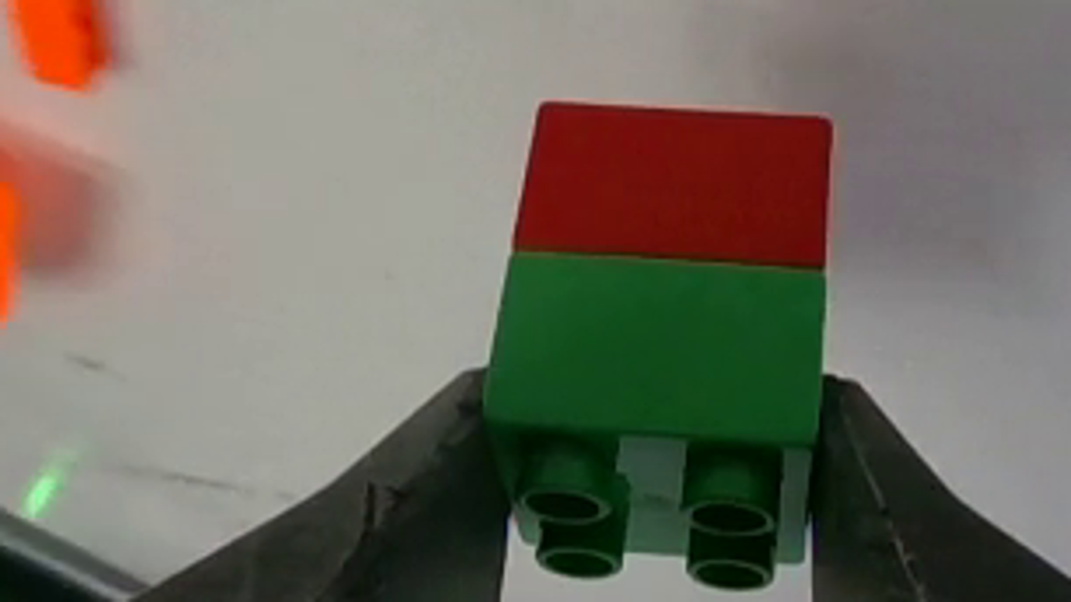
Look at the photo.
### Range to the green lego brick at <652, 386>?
127 mm

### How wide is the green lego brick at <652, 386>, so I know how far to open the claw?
30 mm

